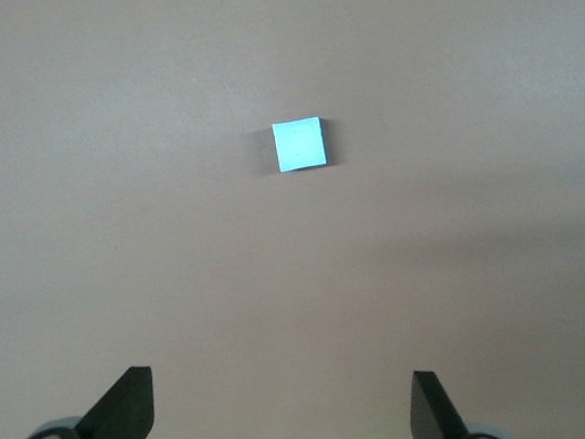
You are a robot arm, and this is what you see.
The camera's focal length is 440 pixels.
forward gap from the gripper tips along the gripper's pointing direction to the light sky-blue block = 404 millimeters
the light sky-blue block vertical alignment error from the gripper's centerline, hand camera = 134 millimeters up
